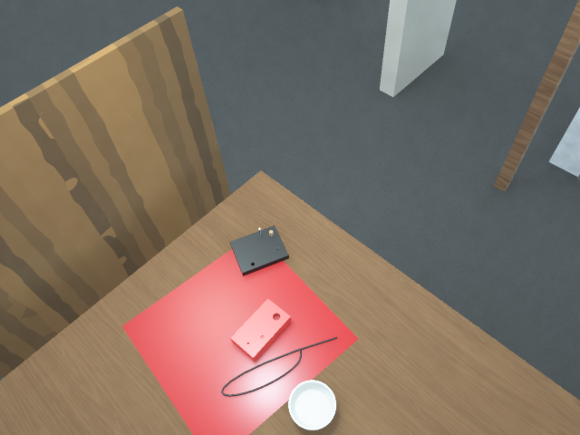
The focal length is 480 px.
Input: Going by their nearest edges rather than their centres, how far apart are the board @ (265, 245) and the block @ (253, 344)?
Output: 8.3 centimetres
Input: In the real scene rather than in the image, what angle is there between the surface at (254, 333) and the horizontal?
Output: 0 degrees
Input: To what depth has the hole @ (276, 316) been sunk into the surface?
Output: 1.4 centimetres
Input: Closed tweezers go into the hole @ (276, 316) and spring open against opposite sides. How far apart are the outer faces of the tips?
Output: 1.6 centimetres
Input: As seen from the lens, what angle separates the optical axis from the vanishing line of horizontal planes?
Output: 55 degrees
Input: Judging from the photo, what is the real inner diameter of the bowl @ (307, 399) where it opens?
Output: 8.1 centimetres
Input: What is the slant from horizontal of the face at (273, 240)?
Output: 1 degree
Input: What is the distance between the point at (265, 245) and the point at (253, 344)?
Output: 23.6 centimetres
